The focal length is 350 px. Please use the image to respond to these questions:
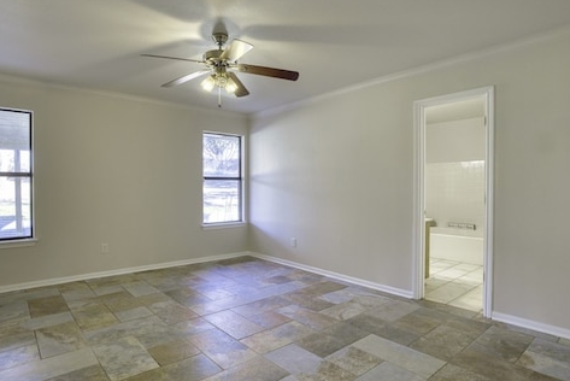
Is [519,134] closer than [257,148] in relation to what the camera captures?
Yes

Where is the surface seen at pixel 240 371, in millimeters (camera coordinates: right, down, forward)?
(-305, 1229, 2376)

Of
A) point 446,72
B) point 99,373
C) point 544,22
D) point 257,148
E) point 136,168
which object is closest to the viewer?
point 99,373

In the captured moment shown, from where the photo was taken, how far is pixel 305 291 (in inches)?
163

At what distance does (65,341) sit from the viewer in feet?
9.05

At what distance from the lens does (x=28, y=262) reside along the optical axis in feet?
13.4

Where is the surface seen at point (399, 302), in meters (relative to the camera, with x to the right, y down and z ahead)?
(1.20, 1.18, 3.77)

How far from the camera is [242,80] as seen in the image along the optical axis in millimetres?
4178

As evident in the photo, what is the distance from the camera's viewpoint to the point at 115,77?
4011 millimetres

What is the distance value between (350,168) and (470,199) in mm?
3056

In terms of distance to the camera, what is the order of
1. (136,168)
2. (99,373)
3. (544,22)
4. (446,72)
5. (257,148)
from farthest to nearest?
1. (257,148)
2. (136,168)
3. (446,72)
4. (544,22)
5. (99,373)

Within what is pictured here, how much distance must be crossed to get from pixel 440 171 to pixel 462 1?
15.0 ft

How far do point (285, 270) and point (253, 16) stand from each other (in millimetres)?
3458

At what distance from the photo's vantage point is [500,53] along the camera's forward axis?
329cm

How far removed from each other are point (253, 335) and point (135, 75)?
304cm

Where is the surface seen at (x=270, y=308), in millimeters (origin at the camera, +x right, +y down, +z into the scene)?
(-151, 1191, 3568)

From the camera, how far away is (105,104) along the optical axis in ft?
15.1

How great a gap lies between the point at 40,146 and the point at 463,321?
4.96 meters

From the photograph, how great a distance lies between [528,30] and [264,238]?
4266 millimetres

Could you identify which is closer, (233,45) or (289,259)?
(233,45)

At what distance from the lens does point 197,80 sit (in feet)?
13.5

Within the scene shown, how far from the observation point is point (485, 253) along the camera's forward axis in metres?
3.40

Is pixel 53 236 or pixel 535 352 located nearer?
pixel 535 352
